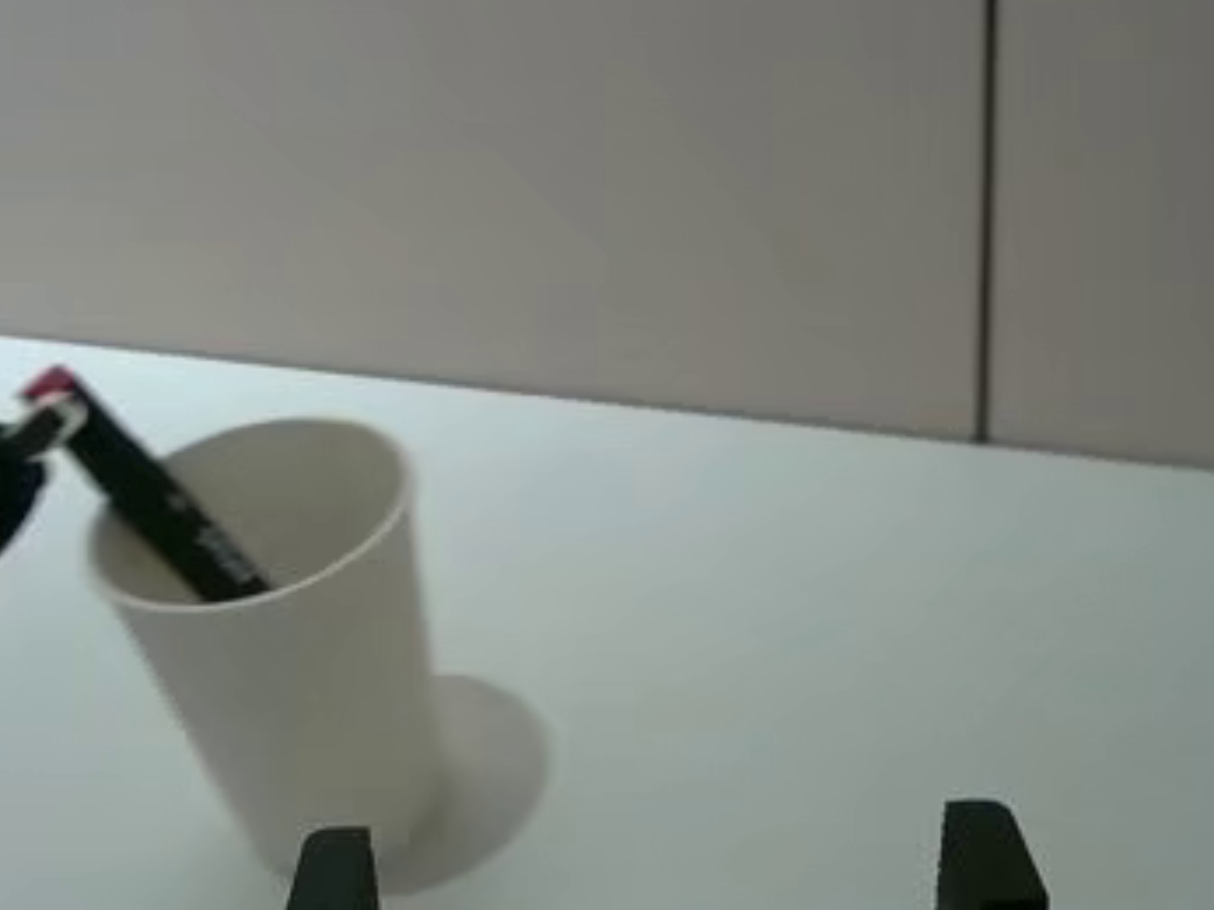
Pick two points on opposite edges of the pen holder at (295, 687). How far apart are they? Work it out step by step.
Physical size: about 13.0 cm
Opposite edges: (239, 428), (290, 870)
Apparent size = sqrt((290 - 239)^2 + (870 - 428)^2) = 445 px
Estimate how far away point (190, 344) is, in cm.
68.7
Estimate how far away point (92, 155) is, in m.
0.641
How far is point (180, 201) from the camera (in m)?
0.638
